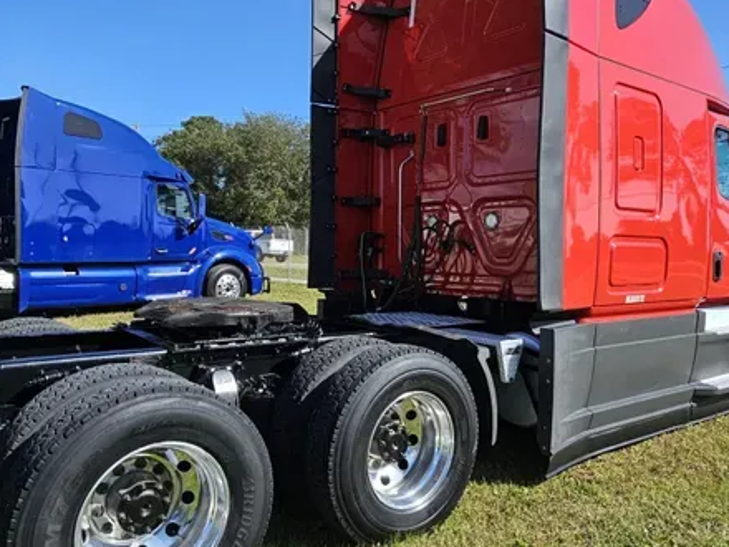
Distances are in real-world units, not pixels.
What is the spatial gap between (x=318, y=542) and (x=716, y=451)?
9.87 ft

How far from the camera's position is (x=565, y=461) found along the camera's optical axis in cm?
414

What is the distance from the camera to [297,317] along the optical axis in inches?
188

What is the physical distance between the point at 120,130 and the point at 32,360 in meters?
8.49

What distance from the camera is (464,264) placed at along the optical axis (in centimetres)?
487

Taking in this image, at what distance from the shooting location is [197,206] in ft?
40.5

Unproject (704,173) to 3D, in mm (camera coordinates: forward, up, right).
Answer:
(5159, 771, 2609)

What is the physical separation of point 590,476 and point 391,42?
3593 mm

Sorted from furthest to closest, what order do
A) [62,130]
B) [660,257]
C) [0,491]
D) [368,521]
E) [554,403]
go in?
[62,130] → [660,257] → [554,403] → [368,521] → [0,491]

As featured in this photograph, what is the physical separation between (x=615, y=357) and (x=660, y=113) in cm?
176

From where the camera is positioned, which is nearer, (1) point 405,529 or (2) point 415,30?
(1) point 405,529

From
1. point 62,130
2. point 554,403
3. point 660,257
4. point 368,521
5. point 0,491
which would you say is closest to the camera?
point 0,491

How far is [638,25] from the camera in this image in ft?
15.0

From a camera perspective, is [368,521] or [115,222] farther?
[115,222]

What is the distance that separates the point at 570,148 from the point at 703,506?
215 cm

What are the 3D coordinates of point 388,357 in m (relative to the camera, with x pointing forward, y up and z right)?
(3.43, -0.42, 0.12)

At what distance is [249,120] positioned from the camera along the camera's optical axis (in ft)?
153

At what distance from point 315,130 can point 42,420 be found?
347cm

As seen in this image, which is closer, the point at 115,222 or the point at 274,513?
the point at 274,513

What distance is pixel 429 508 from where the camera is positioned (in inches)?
138

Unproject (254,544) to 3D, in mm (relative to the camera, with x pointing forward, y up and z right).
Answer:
(2822, -1111, -453)

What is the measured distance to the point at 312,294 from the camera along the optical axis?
16122 mm

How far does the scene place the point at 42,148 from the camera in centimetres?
979
